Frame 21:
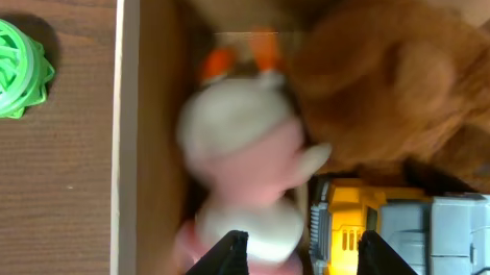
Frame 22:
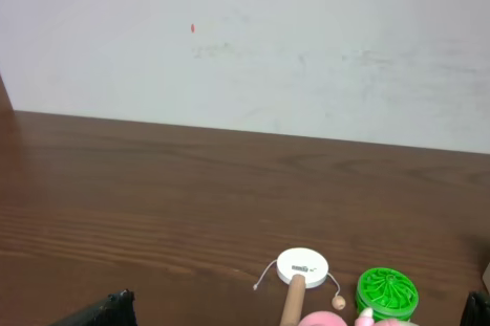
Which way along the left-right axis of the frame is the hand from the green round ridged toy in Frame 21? Right
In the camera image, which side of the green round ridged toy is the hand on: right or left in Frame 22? Left
